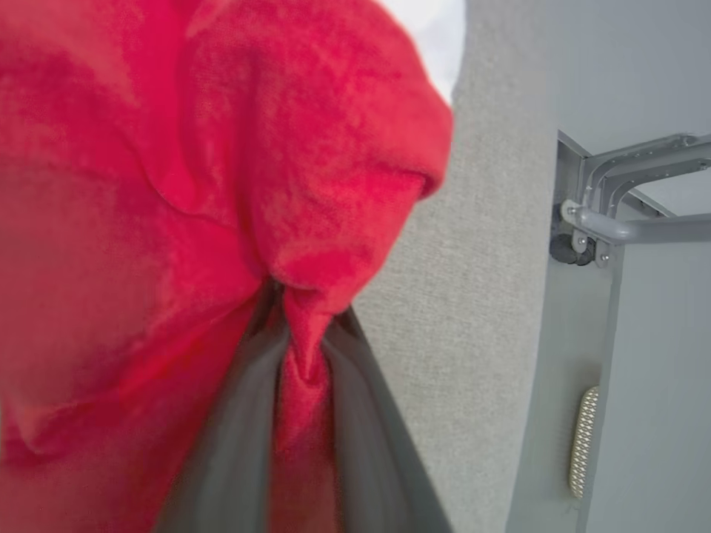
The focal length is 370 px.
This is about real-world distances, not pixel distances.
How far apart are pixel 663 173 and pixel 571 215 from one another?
195 millimetres

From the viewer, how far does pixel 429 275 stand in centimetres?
16.9

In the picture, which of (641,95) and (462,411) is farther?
(641,95)

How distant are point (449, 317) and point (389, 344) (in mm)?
38

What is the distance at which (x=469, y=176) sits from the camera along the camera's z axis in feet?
0.60

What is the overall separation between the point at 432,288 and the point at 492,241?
0.05 meters

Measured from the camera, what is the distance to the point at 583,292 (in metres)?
0.83

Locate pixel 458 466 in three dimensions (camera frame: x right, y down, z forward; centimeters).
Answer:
(4.9, 9.6, 18.0)

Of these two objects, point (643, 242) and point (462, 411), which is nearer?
point (462, 411)

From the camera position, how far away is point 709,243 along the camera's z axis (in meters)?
0.74

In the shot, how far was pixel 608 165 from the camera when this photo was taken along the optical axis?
2.522 ft

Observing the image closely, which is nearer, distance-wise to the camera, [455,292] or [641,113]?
[455,292]

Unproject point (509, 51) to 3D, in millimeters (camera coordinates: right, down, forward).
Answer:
(85, -121, 210)

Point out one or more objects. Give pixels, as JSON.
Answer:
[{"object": "garment", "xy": [131, 186]}]

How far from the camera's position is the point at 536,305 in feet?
0.74

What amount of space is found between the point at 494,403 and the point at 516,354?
3.1 centimetres

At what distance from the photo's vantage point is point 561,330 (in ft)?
2.64

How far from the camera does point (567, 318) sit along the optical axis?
0.80 m
